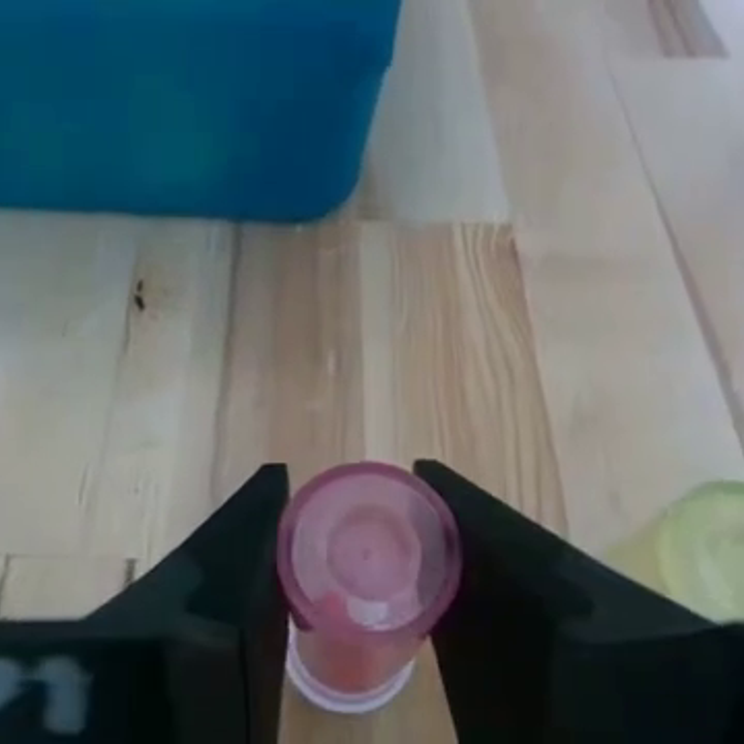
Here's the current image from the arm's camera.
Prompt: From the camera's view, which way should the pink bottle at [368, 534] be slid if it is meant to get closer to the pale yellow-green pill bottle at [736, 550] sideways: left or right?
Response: Right

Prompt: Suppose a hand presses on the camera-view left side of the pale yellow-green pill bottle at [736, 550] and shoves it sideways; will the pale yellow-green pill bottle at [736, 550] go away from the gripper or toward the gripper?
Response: Away from the gripper

